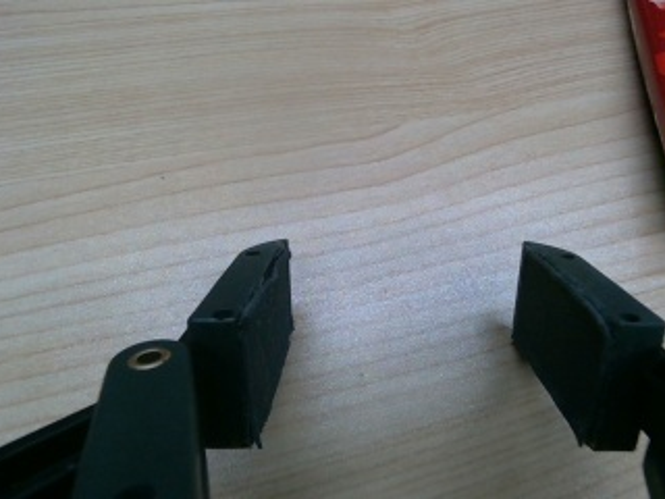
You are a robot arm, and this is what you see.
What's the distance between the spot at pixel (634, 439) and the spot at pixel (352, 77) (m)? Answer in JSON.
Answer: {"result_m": 0.131}
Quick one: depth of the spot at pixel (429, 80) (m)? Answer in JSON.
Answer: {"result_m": 0.153}
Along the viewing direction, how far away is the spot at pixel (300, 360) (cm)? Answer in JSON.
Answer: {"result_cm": 10.5}
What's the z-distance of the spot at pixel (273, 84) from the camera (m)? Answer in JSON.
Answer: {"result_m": 0.154}
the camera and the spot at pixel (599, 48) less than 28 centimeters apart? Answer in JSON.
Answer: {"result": true}
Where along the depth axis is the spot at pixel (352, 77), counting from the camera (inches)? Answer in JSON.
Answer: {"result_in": 6.1}
